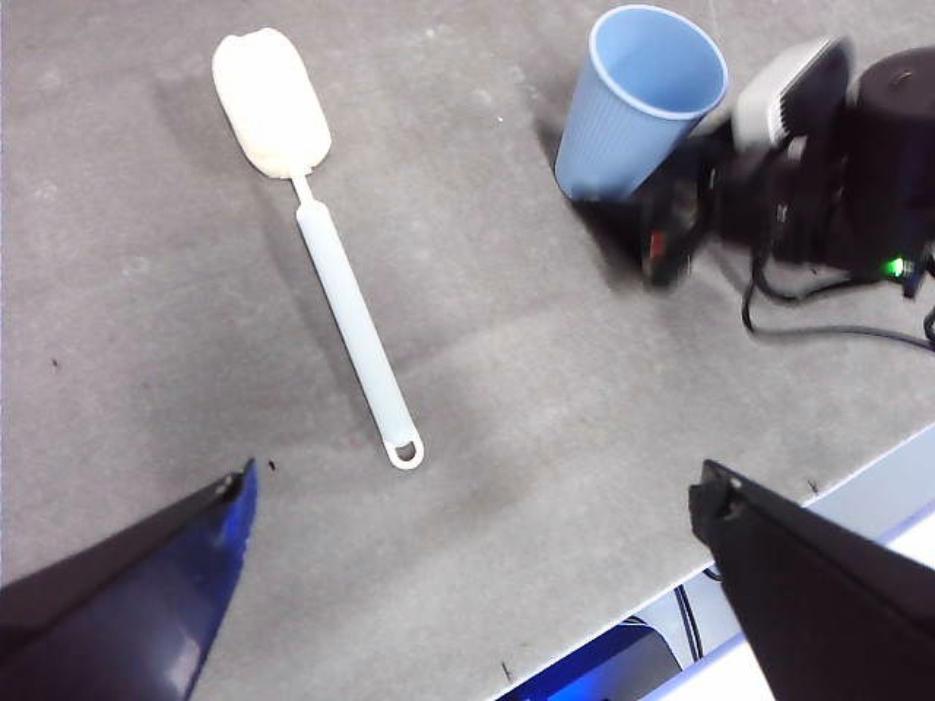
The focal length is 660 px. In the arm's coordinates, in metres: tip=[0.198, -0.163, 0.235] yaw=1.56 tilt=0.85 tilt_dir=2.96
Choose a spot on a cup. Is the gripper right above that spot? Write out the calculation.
Cup: pixel (636, 108)
Where the gripper would land: (390, 613)
Gap right in the image ≈ 0.111 m
Gap up in the image ≈ 0.249 m
Image right, in the arm's axes = (cos(yaw), sin(yaw)) = (cos(1.56), sin(1.56)) = (0.011, 1.000)
Image up, in the arm's axes = (-sin(yaw), cos(yaw)) = (-1.000, 0.011)
Move = gap right * image right + gap up * image up = 0.111 * (0.011, 1.000) + 0.249 * (-1.000, 0.011) = (-0.248, 0.114) m
Target = tip + move = (0.198, -0.163) + (-0.248, 0.114) = (-0.050, -0.049) m
Length of the move = sqrt((-0.248)^2 + 0.114^2) = 0.273 m
Lined up (within 0.02 m)? 0.273 >= 0.02, so no
